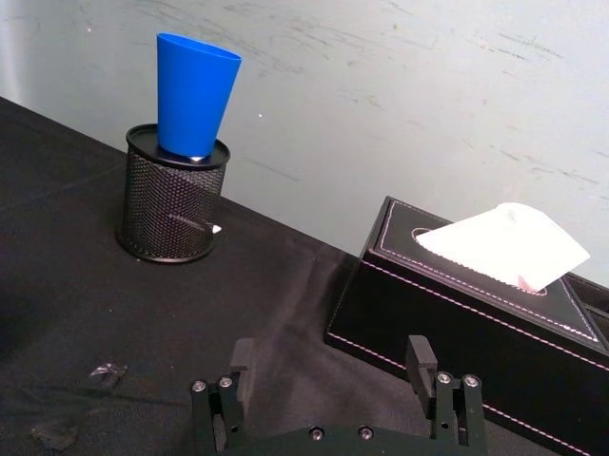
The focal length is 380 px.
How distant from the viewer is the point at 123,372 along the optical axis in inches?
9.12

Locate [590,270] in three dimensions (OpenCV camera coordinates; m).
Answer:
(0.466, 0.068, 0.604)

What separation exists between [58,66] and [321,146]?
2.048 ft

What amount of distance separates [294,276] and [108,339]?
175 mm

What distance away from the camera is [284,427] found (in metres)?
0.23

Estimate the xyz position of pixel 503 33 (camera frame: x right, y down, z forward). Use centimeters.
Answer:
(28.3, -27.6, 52.4)

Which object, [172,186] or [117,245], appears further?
[117,245]

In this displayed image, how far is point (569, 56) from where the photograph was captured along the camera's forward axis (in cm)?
50.9

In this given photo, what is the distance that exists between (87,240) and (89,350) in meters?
0.12

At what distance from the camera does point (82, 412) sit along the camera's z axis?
20.5 cm

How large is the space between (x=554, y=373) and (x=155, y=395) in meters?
0.27

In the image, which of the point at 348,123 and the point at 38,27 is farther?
the point at 38,27

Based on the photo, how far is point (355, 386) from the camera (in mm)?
278

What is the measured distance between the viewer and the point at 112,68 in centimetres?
77.1

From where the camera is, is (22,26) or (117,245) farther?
(22,26)

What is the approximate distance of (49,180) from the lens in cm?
38.4

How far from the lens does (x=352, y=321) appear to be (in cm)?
29.1

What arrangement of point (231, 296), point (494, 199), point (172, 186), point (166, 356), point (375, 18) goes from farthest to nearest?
point (494, 199) > point (375, 18) > point (231, 296) > point (172, 186) > point (166, 356)

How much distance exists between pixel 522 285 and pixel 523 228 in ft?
0.15

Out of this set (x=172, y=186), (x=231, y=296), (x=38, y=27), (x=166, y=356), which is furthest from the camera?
(x=38, y=27)

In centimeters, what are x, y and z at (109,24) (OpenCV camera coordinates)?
(-38.4, -40.6, 73.5)

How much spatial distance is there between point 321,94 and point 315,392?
0.52m

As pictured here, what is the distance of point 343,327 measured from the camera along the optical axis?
0.974ft
